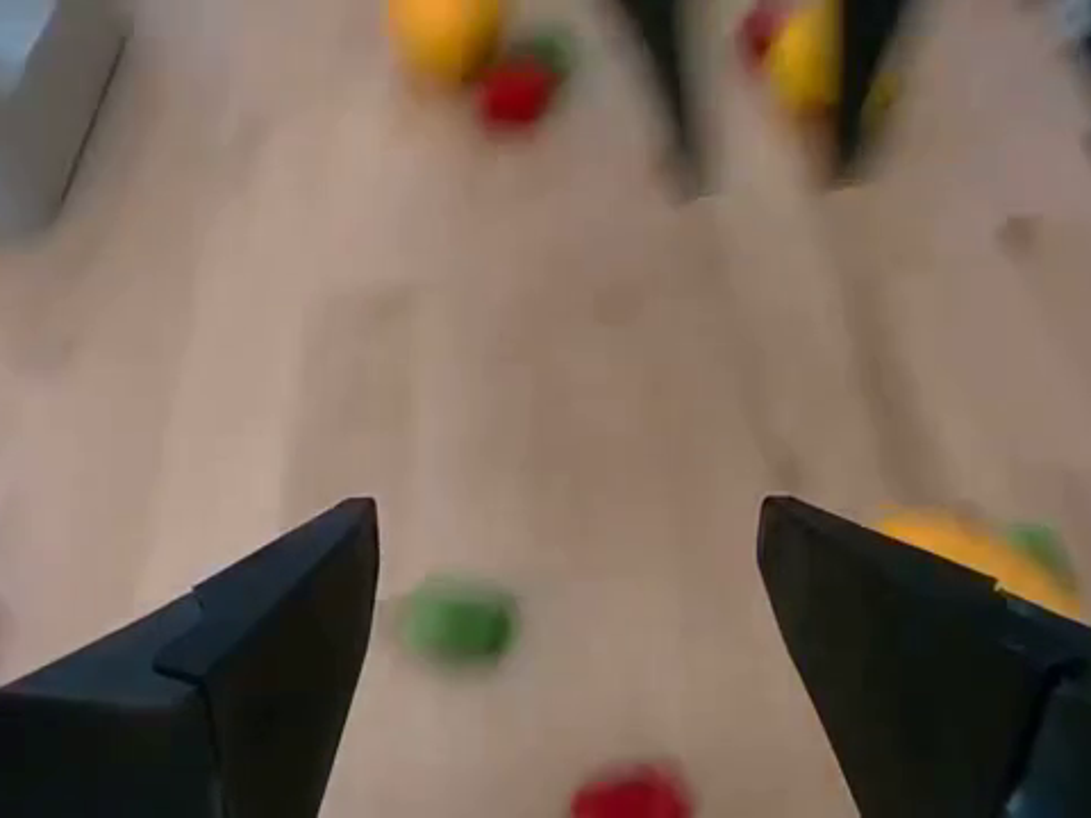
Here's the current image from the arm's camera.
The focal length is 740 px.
**Teleop here, how wide is the red berry seen at 521,82 so I can set the jaws, in m? Round it. Leave out the unit.**
0.04

**How far away does the yellow lemon seen at 935,532 sit from the point where this was shot, in m? Round it. Leave out the unit.**
0.23

**Tell me how far it is between the red berry seen at 521,82 and the yellow lemon seen at 935,532. I need it in m. Round it. Leave out the unit.**
0.27

